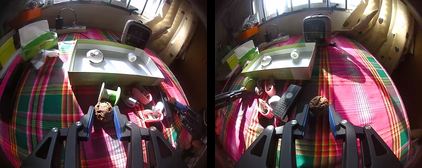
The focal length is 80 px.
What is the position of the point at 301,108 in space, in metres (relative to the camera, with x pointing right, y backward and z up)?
(-0.027, -0.132, -0.037)

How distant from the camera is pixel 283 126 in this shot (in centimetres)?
7.2

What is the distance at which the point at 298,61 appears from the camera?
22.3 cm

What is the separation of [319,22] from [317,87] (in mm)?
231

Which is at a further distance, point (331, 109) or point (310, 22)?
point (310, 22)

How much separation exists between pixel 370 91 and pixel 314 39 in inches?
10.22

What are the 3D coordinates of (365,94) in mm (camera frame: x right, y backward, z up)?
(97, -140, -16)

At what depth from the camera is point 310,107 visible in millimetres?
114

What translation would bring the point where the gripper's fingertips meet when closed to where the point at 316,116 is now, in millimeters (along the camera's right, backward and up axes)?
(-3, 8, -11)

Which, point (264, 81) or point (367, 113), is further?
point (264, 81)

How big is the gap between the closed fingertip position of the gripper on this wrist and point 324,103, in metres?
0.02

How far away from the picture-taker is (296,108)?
0.13 meters

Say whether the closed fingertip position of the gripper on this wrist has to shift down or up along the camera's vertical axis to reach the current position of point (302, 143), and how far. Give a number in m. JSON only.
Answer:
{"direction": "down", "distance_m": 0.046}

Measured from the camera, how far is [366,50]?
0.28m

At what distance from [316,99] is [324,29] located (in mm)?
246

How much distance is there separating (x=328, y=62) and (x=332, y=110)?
155 mm

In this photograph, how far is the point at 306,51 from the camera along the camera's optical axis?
260 millimetres

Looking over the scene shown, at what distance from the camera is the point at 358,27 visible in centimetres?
33.6

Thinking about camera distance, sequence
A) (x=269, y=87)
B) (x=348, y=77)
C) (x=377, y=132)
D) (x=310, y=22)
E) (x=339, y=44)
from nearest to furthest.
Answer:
(x=377, y=132), (x=269, y=87), (x=348, y=77), (x=310, y=22), (x=339, y=44)

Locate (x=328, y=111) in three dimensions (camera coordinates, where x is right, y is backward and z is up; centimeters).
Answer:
(1.6, -12.3, -4.0)

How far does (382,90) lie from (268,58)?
1.169 feet

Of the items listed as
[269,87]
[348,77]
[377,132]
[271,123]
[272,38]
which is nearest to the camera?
[377,132]

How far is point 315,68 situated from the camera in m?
0.20

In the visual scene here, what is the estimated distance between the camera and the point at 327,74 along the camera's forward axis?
0.18m

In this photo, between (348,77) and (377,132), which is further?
(348,77)

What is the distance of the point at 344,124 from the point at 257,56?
35.5cm

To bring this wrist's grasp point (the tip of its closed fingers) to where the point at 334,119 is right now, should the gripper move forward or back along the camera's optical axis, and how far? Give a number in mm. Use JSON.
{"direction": "back", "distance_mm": 48}
